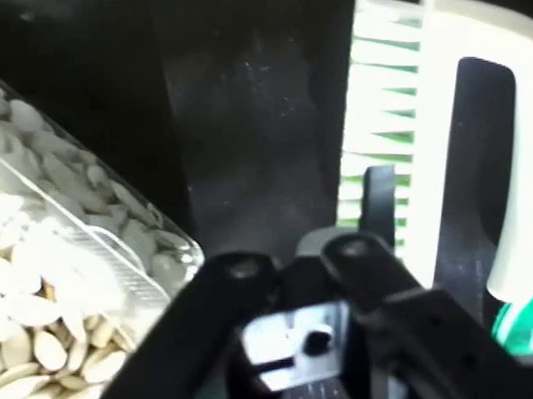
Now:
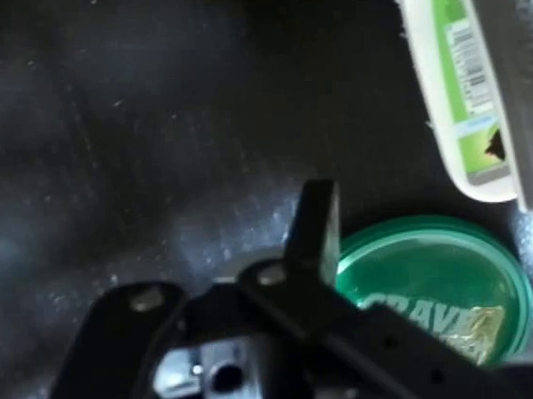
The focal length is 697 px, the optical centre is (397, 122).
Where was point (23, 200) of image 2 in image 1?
[320, 177]
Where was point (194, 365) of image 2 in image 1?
moved
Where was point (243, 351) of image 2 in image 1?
on the gripper
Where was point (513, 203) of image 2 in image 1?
out of view
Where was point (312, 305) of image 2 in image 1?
on the gripper
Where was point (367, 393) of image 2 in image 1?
on the gripper
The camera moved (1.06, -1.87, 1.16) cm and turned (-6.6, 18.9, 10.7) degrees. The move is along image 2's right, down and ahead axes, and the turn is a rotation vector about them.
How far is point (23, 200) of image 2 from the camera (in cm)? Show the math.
In image 1: (320, 177)
Lens distortion: small
With the camera's turn undone = (320, 177) rotated by (6.6, -18.9, -10.7) degrees = (76, 135)
Disparity in y = 135 - 200 = -65 px
Pixels from centre = 135 - 122 = 13 px
Depth = (focal length * move down - pixels from centre * move ahead) / disparity = (697 * (-1.87) - 13 * 1.16) / (-65) = (-1303.39 - 15.08) / (-65) = -1318.47 / (-65) = 20.3 cm
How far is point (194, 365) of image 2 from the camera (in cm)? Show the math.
In image 1: it moved, so can't triangulate
Depth ~ 11.0 cm
